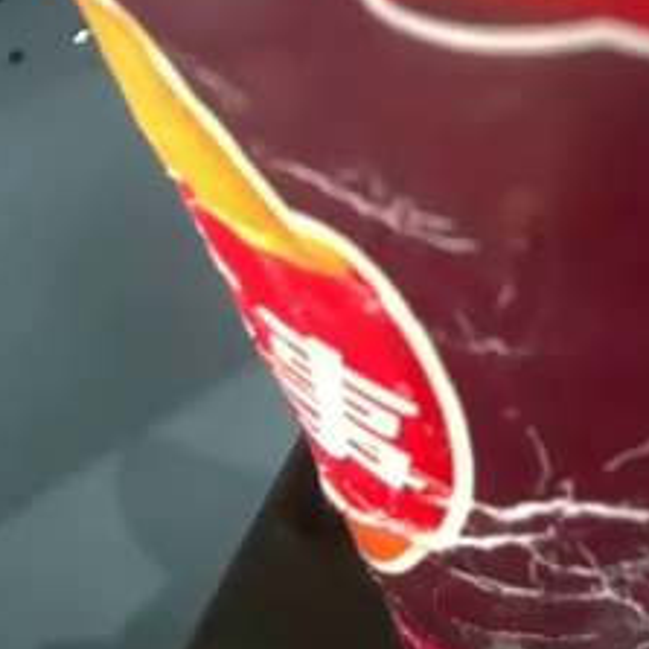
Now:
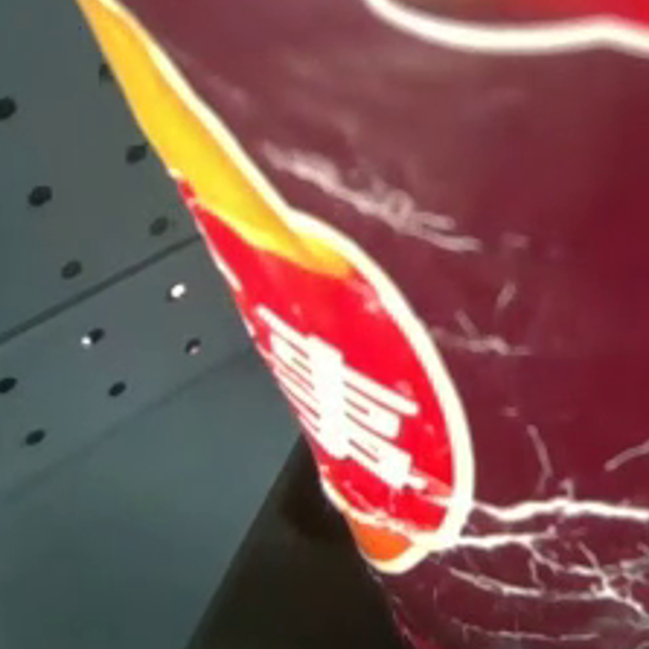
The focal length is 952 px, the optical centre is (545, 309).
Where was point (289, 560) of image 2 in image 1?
on the gripper
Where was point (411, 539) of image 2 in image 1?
on the gripper
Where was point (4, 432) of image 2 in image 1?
out of view
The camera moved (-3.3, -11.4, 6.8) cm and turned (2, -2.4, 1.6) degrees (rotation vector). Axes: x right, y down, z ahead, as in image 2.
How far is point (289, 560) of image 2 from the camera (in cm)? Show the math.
Same point in image 1: it moves with the camera, so can't triangulate
Depth ≈ 8.0 cm
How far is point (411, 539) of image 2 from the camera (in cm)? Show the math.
Same point in image 1: it moves with the camera, so can't triangulate
Depth ≈ 5.9 cm
